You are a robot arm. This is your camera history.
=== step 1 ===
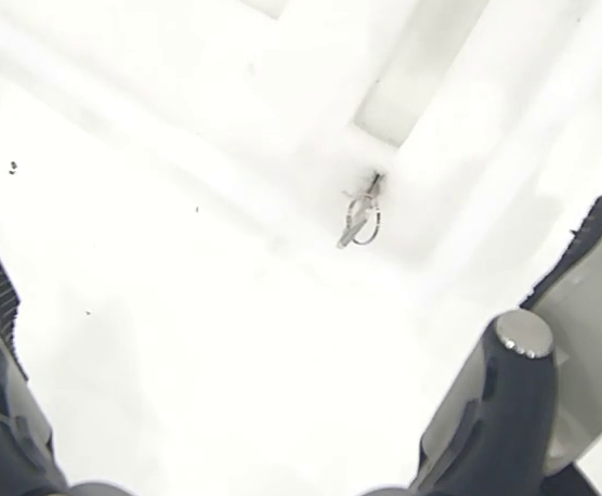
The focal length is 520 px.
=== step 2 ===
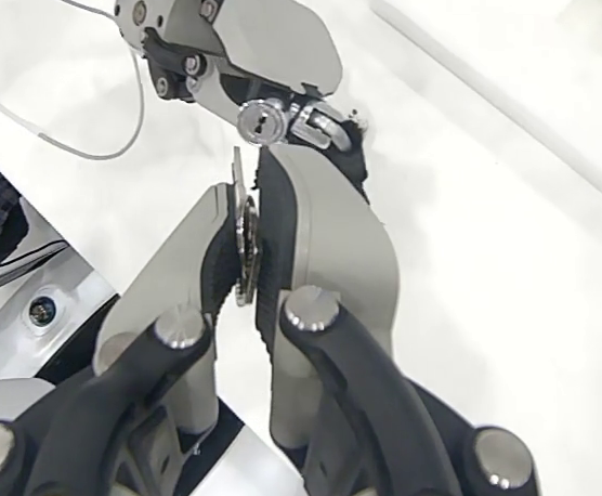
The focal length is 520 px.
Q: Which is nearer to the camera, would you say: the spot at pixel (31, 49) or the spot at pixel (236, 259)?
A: spot at pixel (236, 259)
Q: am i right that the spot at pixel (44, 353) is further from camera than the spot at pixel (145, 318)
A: Yes.
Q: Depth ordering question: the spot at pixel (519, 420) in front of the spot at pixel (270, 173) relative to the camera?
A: No.
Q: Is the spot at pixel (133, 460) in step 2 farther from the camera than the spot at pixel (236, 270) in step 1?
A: No.
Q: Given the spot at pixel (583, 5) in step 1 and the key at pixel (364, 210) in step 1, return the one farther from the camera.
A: key at pixel (364, 210) in step 1
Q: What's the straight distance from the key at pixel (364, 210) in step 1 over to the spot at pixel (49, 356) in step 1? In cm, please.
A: 25.9
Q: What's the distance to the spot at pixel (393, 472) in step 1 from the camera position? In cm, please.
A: 30.5
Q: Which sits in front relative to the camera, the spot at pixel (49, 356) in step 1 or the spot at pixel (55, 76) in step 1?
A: spot at pixel (55, 76) in step 1
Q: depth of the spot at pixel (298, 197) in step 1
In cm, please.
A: 23.2
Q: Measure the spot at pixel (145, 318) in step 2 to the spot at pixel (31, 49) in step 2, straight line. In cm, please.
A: 56.1
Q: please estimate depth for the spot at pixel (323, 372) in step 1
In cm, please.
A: 29.8
